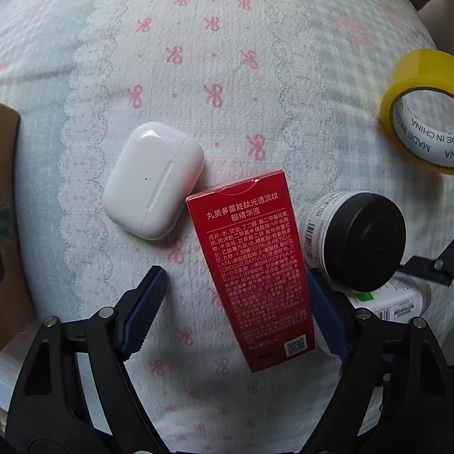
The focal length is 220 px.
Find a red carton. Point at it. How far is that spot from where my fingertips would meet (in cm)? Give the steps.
Where the fingertips would meet: at (235, 270), depth ≈ 13.1 cm
Red carton: at (244, 222), depth ≈ 8.2 cm
Forward = object depth - fingertip depth = 8.2 - 13.1 = -4.9 cm
Right of the fingertips ≈ 0.3 cm
Down from the fingertips ≈ -3.1 cm
Total distance = √(forward² + right² + down²) = √((-4.9)² + 0.3² + (-3.1)²) = 5.8 cm
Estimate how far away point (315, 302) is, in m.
0.092
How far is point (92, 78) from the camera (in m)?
0.094
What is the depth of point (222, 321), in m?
0.124
